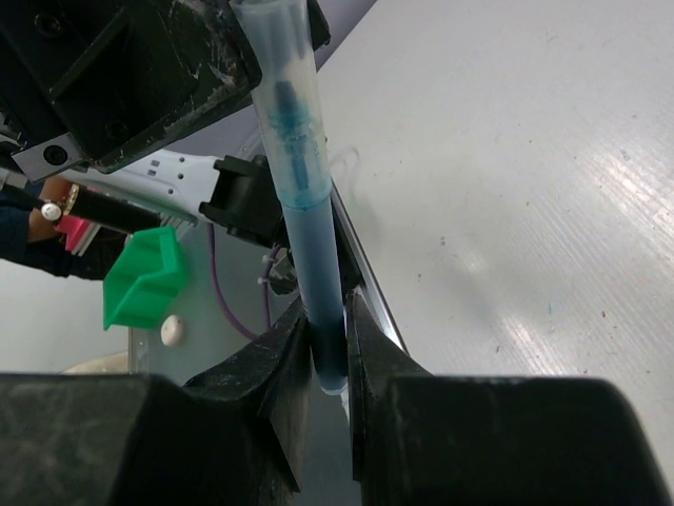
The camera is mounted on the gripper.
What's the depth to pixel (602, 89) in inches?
Roughly 13.2 inches from the viewpoint.

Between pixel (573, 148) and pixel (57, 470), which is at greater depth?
Pixel (573, 148), I'd say.

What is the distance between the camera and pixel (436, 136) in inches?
Its depth is about 17.5 inches.

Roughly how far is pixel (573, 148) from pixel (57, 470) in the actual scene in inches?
I'd say 15.2 inches.

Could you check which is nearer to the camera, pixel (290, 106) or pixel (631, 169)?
It's pixel (290, 106).

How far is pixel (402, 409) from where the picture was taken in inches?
About 1.3 inches.

